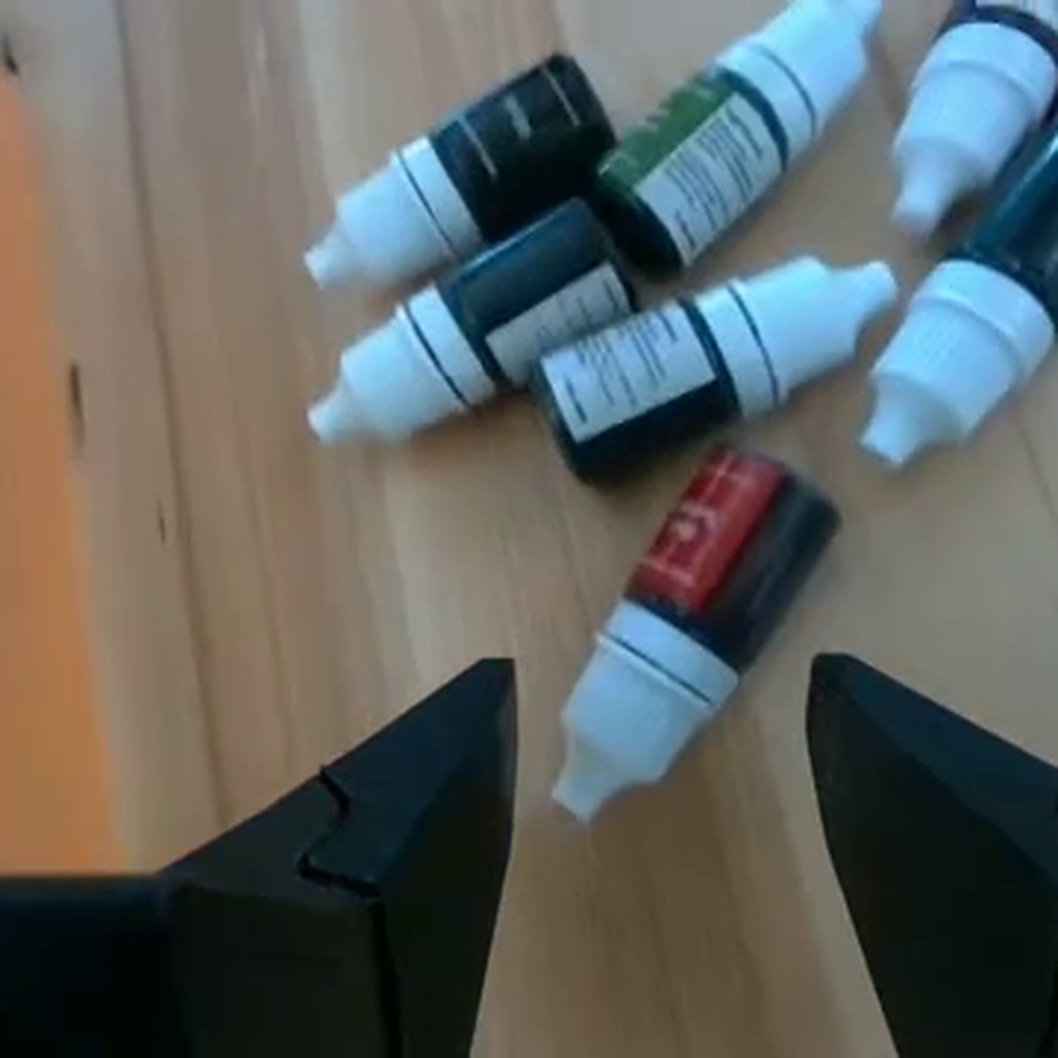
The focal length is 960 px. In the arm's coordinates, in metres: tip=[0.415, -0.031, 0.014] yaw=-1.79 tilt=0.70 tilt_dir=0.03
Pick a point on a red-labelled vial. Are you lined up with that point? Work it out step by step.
Red-labelled vial: pixel (695, 601)
Where the gripper would land if lowered straight down: (671, 705)
Error right in the image: about 0.003 m
Error up in the image: about 0.012 m
Image right, in the arm's axes = (cos(yaw), sin(yaw)) = (cos(-1.79), sin(-1.79)) = (-0.217, -0.976)
Image up, in the arm's axes = (-sin(yaw), cos(yaw)) = (0.976, -0.217)
Move = error right * image right + error up * image up = 0.003 * (-0.217, -0.976) + 0.012 * (0.976, -0.217) = (0.011, -0.006) m
New position = tip + move = (0.415, -0.031) + (0.011, -0.006) = (0.426, -0.037) m
Distance to move = sqrt(0.011^2 + (-0.006)^2) = 0.013 m
Lined up (within 0.02 m)? 0.013 < 0.02, so yes
